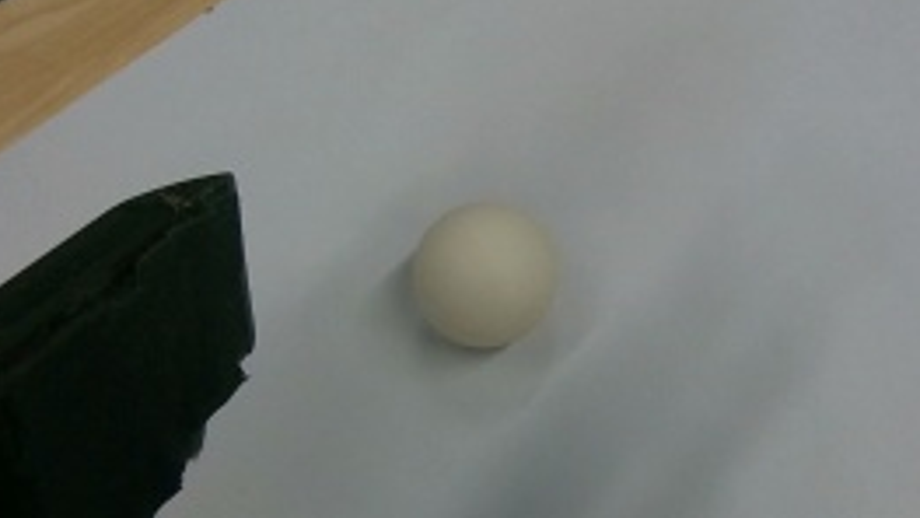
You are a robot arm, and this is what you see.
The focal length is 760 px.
Q: I want to know how far the small white ball is from the camera. I need it in mm. Tell me briefly.
A: About 199 millimetres.
Q: Give your best guess for how wide the small white ball is. I need it in mm. Tell me briefly.
A: Around 38 millimetres across.
